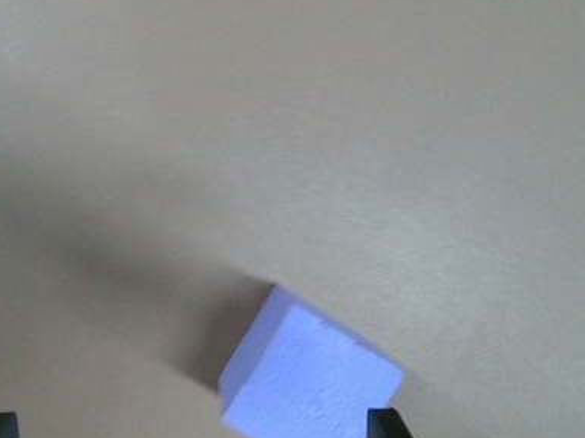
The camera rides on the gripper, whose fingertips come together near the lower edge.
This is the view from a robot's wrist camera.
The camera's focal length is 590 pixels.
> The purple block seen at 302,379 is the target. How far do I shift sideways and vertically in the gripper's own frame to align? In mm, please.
It's 42 millimetres right and 27 millimetres down.
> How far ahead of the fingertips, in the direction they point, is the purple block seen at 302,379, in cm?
The purple block seen at 302,379 is 8.9 centimetres ahead.
